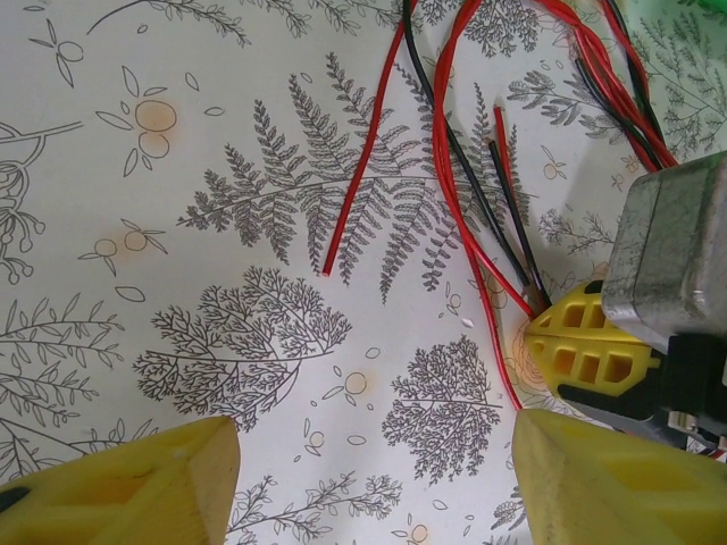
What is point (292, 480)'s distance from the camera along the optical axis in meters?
0.164

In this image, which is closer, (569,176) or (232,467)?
(232,467)

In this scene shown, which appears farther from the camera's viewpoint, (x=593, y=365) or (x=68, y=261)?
(x=593, y=365)

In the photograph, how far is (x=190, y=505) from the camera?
71 mm

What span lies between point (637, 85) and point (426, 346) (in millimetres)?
198

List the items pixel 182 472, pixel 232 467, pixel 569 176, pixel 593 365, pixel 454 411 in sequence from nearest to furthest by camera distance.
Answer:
pixel 182 472, pixel 232 467, pixel 593 365, pixel 454 411, pixel 569 176

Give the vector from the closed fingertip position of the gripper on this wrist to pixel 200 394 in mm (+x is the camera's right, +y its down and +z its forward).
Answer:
(-60, 8, 59)

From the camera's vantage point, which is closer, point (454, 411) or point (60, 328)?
point (60, 328)

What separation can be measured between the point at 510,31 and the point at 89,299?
21.8cm

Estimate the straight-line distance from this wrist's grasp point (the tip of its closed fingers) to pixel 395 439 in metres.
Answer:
0.096

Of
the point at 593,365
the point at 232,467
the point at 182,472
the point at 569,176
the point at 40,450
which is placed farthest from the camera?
the point at 569,176

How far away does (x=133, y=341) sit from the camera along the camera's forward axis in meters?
0.145

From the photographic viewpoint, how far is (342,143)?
6.99 inches

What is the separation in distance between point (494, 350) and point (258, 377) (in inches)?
4.21

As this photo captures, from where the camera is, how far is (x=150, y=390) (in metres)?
0.146

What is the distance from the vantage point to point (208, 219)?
156 millimetres

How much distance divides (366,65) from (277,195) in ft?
0.225

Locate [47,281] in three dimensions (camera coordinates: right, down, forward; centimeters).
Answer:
(-9.9, 0.2, 13.6)

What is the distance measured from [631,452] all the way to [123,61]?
17.6cm

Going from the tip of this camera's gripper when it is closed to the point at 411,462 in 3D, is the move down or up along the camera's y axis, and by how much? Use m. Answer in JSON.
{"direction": "down", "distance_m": 0.045}

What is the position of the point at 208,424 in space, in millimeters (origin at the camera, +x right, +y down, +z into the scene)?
(-31, 29, 86)

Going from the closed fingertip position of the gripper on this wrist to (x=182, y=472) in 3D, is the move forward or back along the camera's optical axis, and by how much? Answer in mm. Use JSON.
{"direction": "back", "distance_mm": 25}

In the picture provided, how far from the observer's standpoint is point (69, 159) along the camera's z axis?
0.139 meters

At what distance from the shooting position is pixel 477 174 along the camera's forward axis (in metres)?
0.204

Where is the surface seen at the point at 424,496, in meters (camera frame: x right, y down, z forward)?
(0.024, 0.095, 0.187)

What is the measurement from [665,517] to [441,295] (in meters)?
0.138

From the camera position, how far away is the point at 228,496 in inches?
3.50
